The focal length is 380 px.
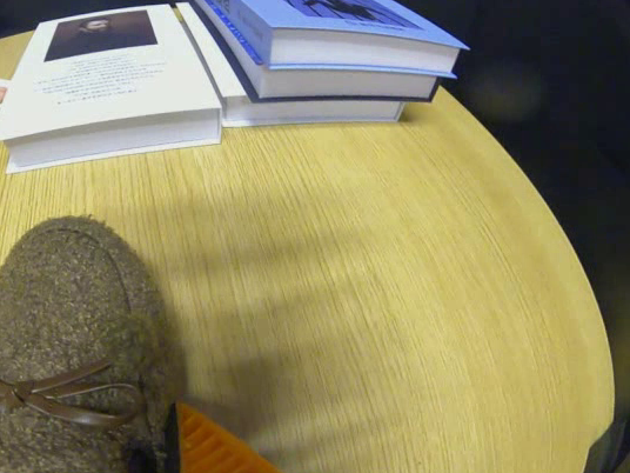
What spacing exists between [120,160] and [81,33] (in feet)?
0.685

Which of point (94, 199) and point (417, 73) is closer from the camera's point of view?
point (94, 199)

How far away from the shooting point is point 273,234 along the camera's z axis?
0.235 meters

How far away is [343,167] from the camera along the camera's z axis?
0.936 ft

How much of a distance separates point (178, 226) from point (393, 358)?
0.508ft

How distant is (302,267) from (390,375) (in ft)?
0.289

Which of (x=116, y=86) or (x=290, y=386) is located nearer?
(x=290, y=386)

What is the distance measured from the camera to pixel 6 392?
80 mm

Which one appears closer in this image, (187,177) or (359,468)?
(359,468)

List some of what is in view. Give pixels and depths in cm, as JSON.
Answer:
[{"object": "white book", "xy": [109, 87], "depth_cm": 23.6}, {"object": "wooden table", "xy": [393, 317], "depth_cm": 22.4}, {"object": "dark bow", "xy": [17, 397], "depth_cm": 8.0}]

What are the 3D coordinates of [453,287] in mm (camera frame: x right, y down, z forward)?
(97, 36, 250)

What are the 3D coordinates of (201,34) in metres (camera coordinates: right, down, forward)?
(-0.087, -0.222, 0.312)

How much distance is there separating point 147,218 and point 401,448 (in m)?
0.215

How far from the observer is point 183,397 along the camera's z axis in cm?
16.4

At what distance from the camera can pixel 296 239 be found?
237 mm

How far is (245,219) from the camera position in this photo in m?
0.236

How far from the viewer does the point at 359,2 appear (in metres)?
0.271

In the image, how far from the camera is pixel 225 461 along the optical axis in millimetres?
96
